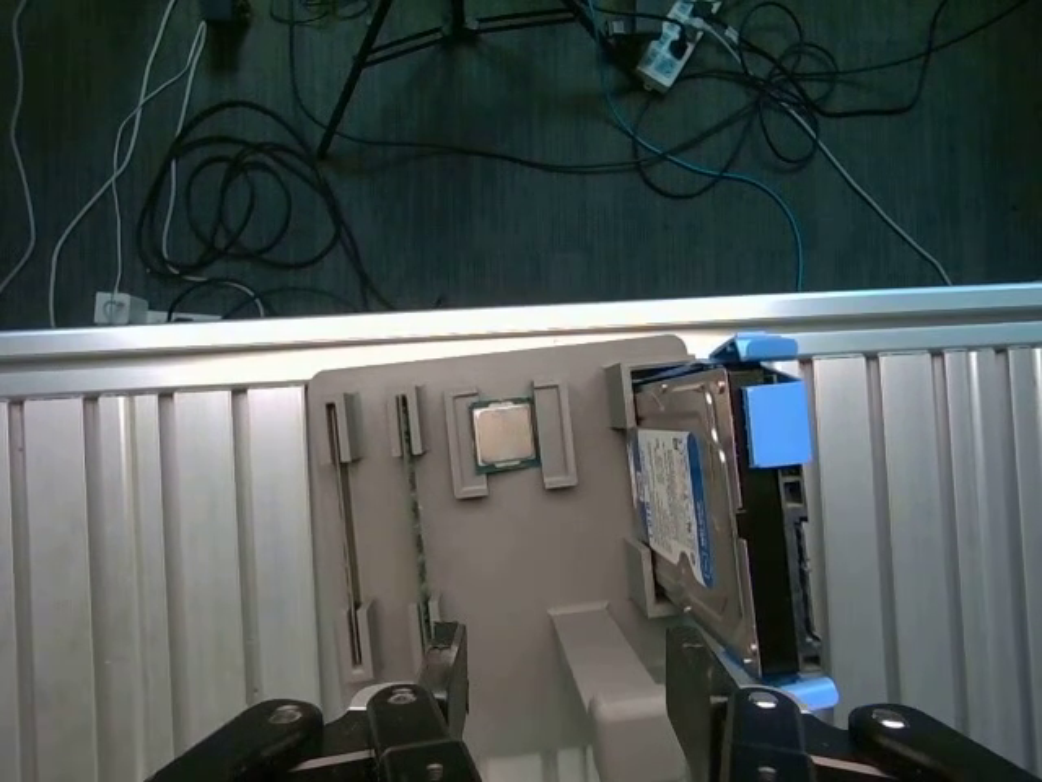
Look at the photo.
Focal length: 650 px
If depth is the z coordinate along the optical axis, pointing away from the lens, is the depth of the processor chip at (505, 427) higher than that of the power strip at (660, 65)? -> no
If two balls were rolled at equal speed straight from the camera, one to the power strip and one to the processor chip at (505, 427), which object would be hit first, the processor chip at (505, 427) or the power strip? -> the processor chip
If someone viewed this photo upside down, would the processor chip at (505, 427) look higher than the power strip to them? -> yes
